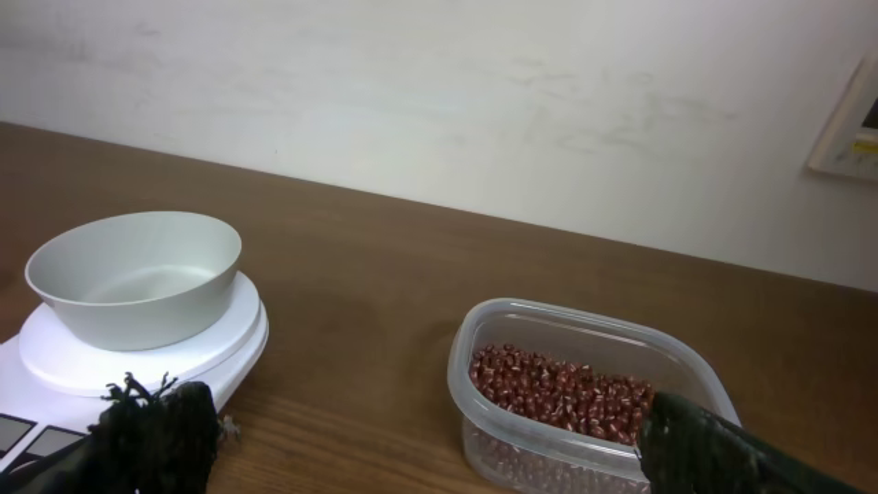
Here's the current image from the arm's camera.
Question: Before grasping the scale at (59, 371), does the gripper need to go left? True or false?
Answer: True

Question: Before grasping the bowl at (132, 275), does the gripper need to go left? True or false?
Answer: True

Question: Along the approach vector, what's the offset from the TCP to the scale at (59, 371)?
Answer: 13.4 cm

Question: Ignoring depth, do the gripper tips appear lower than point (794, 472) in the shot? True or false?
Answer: False

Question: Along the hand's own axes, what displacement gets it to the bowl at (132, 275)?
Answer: Left 23.1 cm / down 8.7 cm / forward 22.1 cm

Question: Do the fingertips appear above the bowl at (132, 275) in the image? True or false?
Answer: False

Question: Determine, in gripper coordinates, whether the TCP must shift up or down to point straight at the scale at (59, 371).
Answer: Down

